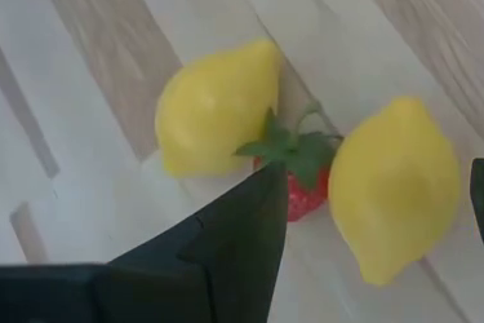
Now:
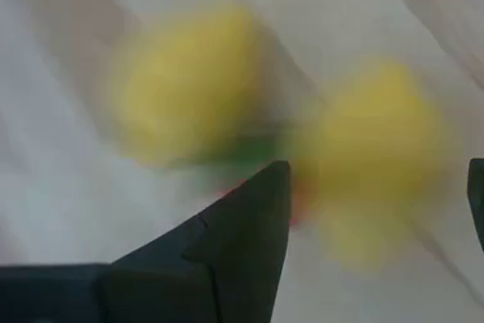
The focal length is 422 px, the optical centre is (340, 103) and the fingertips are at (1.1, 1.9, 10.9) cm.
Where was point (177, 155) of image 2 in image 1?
[207, 170]
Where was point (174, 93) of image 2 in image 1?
[206, 116]
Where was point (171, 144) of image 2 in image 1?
[202, 159]
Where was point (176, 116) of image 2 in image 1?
[207, 136]
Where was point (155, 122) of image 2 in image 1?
[191, 140]
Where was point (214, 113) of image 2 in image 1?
[241, 134]
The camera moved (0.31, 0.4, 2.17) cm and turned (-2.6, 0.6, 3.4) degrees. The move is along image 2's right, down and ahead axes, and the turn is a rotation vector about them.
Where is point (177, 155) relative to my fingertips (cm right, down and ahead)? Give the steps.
In image 1: (207, 170)
Lens distortion: small
With the camera's turn undone = (207, 170) rotated by (2.6, -0.6, -3.4) degrees = (207, 159)
Shift in x = 207 - 177 = 30 px
Pixels from centre = 207 - 340 = -133 px
Depth = (focal length * move right - pixels from centre * move ahead) / shift = (422 * 0.31 - (-133) * 2.17) / 30 = (130.82 - (-288.61)) / 30 = 419.43 / 30 = 14.0 cm
Right of the camera = (x - centre x) * depth / focal length = (177 - 340) * 14.0 / 422 = -5.4 cm
Down from the camera = (y - centre y) * depth / focal length = (155 - 103) * 14.0 / 422 = 1.7 cm
From the fingertips = (right, down, depth) - fingertips = (-5.4, 1.7, 14.0) - (1.1, 1.9, 10.9) = (-6.5, -0.2, 3.1) cm
Would closing now pinch that exact spot? no
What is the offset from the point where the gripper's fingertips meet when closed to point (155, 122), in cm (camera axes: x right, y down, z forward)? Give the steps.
In image 1: (191, 140)
Lens distortion: small
With the camera's turn undone = (191, 140) rotated by (2.6, -0.6, -3.4) degrees = (188, 130)
Shift in x = 188 - 155 = 33 px
Pixels from centre = 188 - 340 = -152 px
Depth = (focal length * move right - pixels from centre * move ahead) / shift = (422 * 0.31 - (-152) * 2.17) / 33 = (130.82 - (-329.84)) / 33 = 460.66 / 33 = 14.0 cm
Right of the camera = (x - centre x) * depth / focal length = (155 - 340) * 14.0 / 422 = -6.1 cm
Down from the camera = (y - centre y) * depth / focal length = (122 - 103) * 14.0 / 422 = 0.6 cm
From the fingertips = (right, down, depth) - fingertips = (-6.1, 0.6, 14.0) - (1.1, 1.9, 10.9) = (-7.2, -1.3, 3.1) cm
Would closing now pinch that exact spot? no
